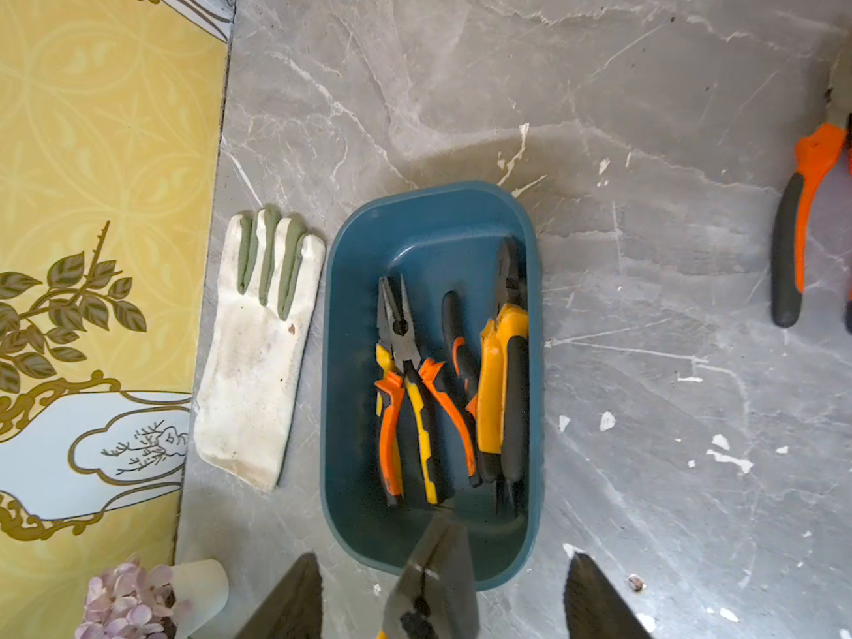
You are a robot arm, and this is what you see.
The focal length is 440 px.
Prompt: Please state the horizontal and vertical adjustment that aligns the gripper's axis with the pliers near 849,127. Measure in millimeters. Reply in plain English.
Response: To center the pliers near 849,127 on the tool axis, the gripper moves 234 millimeters right and 71 millimeters up.

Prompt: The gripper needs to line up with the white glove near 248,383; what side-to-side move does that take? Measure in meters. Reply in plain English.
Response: Laterally, the white glove near 248,383 lies away from the gripper tips by 0.192 meters left.

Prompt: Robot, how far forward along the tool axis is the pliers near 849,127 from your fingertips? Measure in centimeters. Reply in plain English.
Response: For the fingertips to be even with the pliers near 849,127, the arm must advance 21.1 centimeters.

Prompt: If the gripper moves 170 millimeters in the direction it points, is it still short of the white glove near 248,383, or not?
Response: yes

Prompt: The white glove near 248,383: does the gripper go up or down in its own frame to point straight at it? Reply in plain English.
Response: To aim directly at the white glove near 248,383, the end effector must shift, in its own frame, down.

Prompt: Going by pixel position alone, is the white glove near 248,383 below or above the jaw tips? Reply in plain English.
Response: The white glove near 248,383 appears above the jaw tips in the image.

